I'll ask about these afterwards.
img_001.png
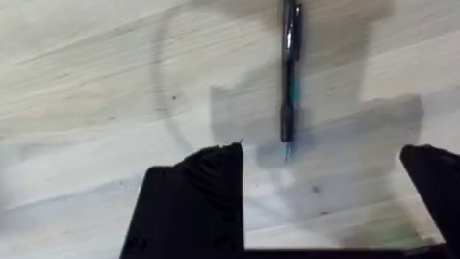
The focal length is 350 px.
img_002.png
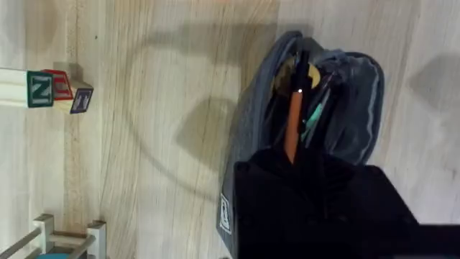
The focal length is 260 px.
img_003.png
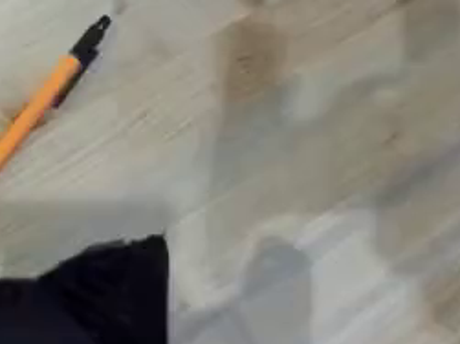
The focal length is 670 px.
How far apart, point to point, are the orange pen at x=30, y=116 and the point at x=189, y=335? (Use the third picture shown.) 16.4 cm
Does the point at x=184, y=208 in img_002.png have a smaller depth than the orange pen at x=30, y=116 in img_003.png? yes
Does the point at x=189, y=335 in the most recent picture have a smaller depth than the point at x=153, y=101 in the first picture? no
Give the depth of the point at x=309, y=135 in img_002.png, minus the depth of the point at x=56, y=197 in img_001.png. -12.1 cm
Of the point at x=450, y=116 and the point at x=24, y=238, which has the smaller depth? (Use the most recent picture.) the point at x=24, y=238
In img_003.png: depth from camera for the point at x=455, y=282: 46.7 cm
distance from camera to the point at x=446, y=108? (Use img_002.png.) 27.3 cm
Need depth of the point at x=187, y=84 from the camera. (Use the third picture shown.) 42.8 cm
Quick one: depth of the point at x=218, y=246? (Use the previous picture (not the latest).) 31.6 cm
